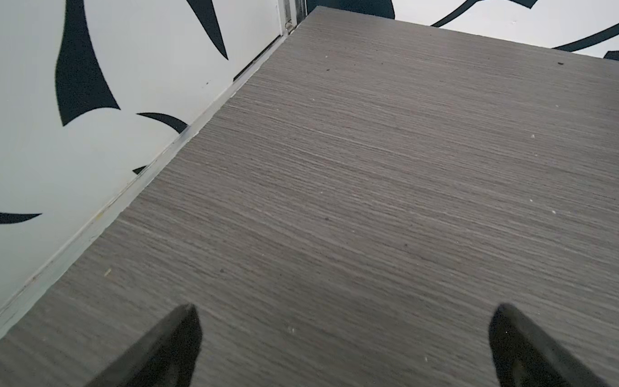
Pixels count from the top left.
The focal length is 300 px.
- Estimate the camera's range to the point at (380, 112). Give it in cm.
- 27.4cm
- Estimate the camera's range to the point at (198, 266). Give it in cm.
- 20.6cm
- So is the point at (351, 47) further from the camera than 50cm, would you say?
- No
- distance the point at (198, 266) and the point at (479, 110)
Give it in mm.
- 262mm
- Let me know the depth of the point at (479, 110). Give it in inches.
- 10.5in
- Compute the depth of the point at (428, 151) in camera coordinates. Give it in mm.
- 242mm
